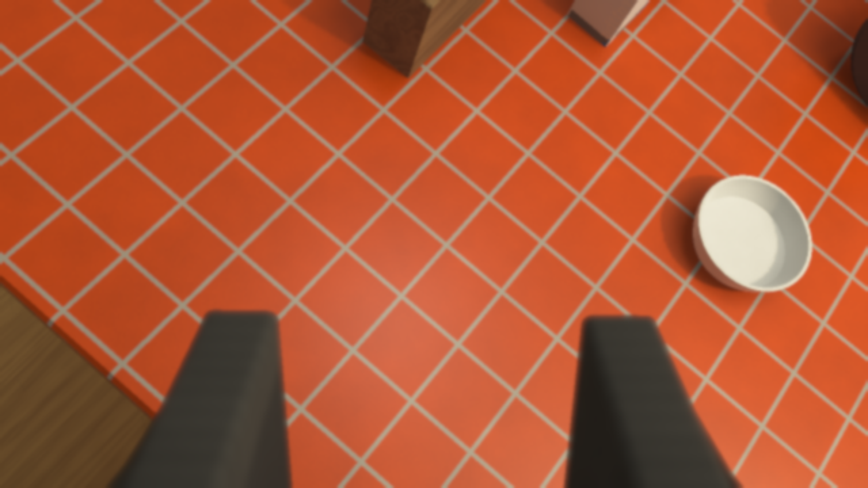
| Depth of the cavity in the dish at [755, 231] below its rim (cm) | 1.2 centimeters |
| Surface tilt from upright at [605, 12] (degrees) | 0° |
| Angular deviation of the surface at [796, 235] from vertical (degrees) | 17° |
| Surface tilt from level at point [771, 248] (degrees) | 0° |
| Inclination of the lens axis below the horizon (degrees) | 66° |
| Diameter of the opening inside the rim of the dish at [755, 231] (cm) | 5.2 centimeters |
